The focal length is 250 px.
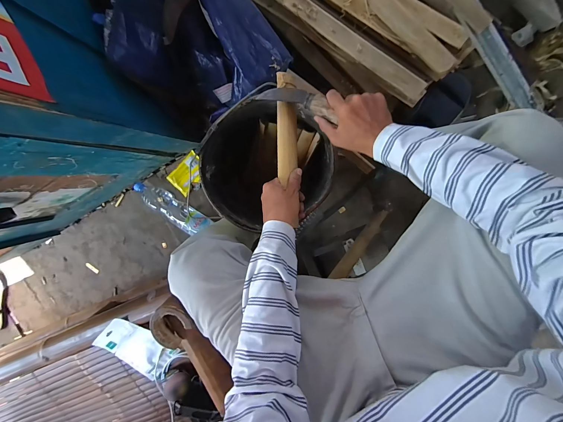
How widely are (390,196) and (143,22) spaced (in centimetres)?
82.5

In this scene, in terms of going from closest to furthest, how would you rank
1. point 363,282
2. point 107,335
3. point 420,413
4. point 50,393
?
point 420,413 → point 363,282 → point 107,335 → point 50,393

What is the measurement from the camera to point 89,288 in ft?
3.469

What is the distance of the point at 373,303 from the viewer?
0.415 meters

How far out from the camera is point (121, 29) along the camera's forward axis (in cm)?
52.3

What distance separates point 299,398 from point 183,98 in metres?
0.785

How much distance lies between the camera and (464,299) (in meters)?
0.359

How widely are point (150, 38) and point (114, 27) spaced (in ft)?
0.217

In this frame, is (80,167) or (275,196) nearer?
(275,196)

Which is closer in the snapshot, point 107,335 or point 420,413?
point 420,413

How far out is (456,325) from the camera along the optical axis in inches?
14.28

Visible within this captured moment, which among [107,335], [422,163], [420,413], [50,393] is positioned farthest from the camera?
[50,393]

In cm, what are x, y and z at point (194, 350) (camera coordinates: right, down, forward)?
(-17.2, 27.6, 50.1)

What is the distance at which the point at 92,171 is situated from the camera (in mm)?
656

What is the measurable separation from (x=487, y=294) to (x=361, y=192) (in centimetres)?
56.4

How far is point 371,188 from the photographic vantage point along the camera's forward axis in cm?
87.7

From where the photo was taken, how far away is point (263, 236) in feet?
1.365

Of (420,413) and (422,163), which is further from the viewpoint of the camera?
(422,163)

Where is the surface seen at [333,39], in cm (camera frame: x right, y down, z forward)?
(12.4, -41.1, 60.5)

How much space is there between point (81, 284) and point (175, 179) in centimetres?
61.9

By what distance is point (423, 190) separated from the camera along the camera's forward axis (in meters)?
0.383

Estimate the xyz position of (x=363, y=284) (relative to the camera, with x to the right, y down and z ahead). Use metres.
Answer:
(0.140, 0.125, 0.433)

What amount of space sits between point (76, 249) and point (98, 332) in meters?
0.535
